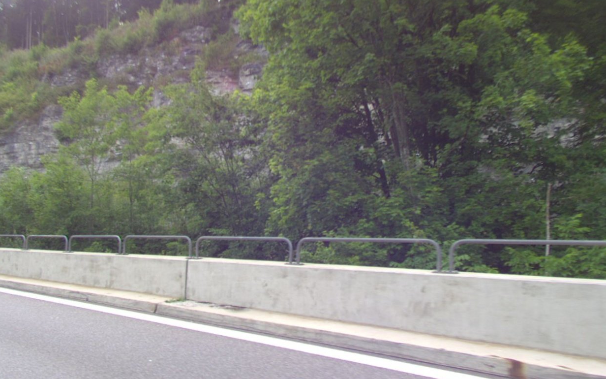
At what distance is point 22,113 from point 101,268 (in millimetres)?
50228

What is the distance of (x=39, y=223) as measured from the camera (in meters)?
25.6

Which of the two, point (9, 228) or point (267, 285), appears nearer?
point (267, 285)

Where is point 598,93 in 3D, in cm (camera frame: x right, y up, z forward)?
(958, 302, 1679)

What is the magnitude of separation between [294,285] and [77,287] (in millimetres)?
6074

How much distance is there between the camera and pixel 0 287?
11.9 m

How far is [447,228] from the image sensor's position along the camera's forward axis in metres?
12.9

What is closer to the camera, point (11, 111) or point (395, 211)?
point (395, 211)

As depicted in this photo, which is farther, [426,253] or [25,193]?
[25,193]

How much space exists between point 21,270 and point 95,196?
14.3 meters

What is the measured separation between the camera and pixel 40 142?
163ft

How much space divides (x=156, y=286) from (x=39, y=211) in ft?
82.4

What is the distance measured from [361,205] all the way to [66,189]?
18.6m

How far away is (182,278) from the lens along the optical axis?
8.69m

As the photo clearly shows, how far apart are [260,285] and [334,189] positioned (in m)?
5.69

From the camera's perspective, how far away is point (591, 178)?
14990 millimetres

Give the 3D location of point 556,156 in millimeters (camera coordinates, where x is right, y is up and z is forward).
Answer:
(8021, 1003, 16203)

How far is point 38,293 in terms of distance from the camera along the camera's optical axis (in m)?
10.7

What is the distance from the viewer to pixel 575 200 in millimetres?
16194

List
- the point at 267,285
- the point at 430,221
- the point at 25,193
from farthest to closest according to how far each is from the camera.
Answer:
the point at 25,193 → the point at 430,221 → the point at 267,285

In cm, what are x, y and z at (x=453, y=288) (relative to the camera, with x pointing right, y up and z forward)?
(172, -112, 573)

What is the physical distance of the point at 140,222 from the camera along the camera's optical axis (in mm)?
29101

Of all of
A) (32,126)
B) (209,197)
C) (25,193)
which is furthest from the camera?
(32,126)
